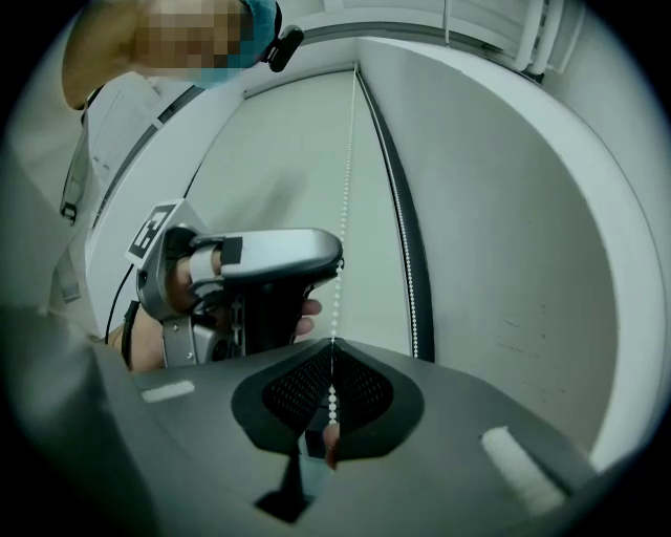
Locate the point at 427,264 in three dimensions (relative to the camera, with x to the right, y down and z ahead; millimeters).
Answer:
(148, -2, 240)

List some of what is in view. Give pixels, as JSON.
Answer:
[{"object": "bead chain", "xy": [346, 188]}]

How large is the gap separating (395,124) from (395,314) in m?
0.431

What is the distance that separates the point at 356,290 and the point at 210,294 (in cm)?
19.4

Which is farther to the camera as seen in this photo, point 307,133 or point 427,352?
point 307,133

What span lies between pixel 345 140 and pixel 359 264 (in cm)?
34.5

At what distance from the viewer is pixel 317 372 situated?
0.285 ft

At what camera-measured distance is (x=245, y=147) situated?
1.386ft

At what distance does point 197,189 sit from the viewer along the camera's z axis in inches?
16.04

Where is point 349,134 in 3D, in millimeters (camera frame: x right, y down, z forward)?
(35, -357, 360)

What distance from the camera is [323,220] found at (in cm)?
28.9

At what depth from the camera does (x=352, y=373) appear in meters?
0.083

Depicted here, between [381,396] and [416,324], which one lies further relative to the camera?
[416,324]

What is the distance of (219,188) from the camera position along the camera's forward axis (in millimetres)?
377

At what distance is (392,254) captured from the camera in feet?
0.833

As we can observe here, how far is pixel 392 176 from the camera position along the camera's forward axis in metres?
0.301

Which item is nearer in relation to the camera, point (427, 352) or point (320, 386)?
point (320, 386)

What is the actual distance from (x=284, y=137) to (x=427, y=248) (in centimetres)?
50.5
